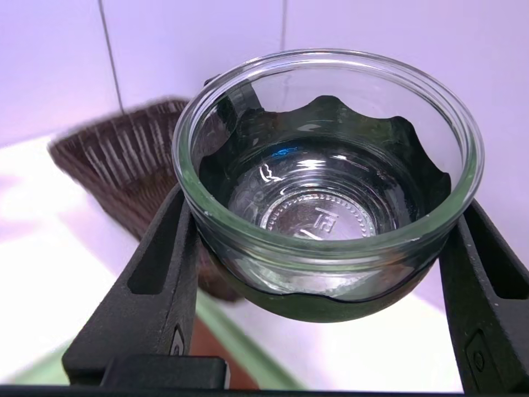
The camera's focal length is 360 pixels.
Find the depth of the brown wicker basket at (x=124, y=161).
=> 46.3 centimetres.
